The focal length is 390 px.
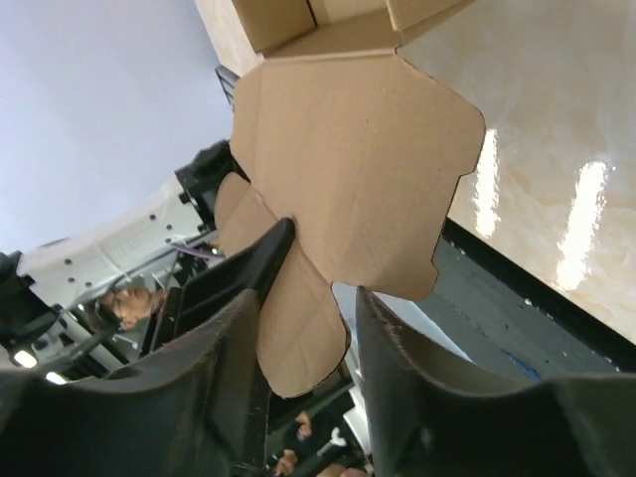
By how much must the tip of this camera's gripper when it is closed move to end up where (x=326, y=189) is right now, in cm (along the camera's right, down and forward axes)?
(0.7, -4.3, 2.3)

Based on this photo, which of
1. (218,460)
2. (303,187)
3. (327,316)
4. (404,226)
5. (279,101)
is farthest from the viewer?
(279,101)

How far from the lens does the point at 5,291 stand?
0.41 meters

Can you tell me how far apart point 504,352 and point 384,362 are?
0.734 feet

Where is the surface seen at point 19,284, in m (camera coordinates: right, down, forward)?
(-0.319, 0.046, 0.411)

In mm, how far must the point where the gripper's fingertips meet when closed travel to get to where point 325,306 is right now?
13

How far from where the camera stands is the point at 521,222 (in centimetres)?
19.7

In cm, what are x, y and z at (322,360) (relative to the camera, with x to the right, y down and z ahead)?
(0.2, 4.4, 14.5)

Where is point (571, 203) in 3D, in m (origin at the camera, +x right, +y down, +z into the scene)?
(0.108, -0.016, 0.163)

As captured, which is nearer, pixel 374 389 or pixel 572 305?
pixel 374 389

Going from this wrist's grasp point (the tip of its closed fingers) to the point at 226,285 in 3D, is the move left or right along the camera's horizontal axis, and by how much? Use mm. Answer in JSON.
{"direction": "left", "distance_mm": 48}

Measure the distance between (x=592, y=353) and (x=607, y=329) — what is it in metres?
0.02

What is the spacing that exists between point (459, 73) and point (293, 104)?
0.08 metres

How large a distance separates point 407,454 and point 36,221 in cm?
86.2

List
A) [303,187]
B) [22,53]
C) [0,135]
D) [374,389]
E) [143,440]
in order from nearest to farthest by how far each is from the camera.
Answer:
[143,440]
[374,389]
[303,187]
[22,53]
[0,135]

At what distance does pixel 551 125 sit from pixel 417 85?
0.07 meters

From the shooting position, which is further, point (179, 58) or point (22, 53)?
point (179, 58)

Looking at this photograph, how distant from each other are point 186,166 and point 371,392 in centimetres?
43.4

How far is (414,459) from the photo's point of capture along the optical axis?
0.06 metres

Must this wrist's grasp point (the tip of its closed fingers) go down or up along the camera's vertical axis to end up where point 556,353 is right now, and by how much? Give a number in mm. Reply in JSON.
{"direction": "down", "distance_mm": 44}

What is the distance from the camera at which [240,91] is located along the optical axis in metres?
0.28

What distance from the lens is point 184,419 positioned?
5.5 cm

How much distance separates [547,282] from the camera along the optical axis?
20.3 cm

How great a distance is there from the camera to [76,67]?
0.63m

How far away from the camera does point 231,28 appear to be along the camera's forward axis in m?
0.50

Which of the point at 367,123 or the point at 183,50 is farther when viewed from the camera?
the point at 183,50

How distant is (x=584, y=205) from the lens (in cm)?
15.8
